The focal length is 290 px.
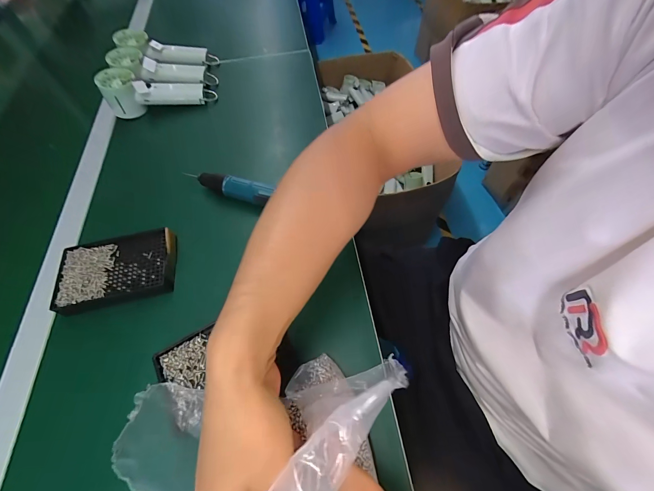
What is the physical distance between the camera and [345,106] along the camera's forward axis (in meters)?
1.229

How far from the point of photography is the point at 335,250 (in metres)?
0.265

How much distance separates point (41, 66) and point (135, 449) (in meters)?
1.284

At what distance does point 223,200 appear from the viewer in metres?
0.444

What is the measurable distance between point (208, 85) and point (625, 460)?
29.76 inches

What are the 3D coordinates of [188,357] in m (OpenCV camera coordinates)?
(-0.154, 0.124, 0.317)

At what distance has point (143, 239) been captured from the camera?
396 millimetres

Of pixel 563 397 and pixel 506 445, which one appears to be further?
pixel 506 445

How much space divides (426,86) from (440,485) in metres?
0.472

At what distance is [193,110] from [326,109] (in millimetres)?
704

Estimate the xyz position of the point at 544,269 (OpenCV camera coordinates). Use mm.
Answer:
(176, 19, 232)

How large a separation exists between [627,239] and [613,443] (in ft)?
0.513

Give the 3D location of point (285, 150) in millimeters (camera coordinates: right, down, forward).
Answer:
(-75, -170, 516)

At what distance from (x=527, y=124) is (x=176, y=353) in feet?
1.262

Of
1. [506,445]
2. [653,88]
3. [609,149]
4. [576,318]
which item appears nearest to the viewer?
[653,88]

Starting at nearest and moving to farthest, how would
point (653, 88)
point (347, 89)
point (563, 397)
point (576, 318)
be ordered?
point (653, 88) → point (576, 318) → point (563, 397) → point (347, 89)

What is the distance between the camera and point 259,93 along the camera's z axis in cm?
55.2

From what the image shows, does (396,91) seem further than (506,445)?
No

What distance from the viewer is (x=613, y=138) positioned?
0.167 meters

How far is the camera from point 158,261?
0.381 meters

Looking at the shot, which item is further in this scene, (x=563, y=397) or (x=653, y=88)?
(x=563, y=397)

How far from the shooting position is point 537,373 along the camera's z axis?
279 mm

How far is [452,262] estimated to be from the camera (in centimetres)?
50.1
